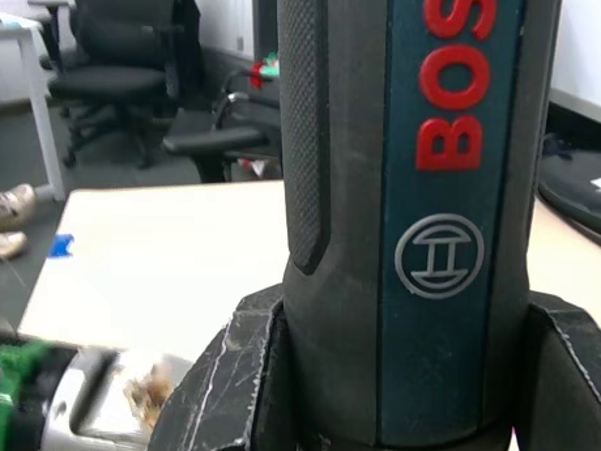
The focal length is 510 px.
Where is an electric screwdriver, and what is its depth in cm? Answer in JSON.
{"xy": [418, 35], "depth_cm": 5.7}
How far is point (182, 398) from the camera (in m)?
0.06
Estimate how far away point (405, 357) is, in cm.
6.9
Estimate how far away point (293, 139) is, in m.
0.07
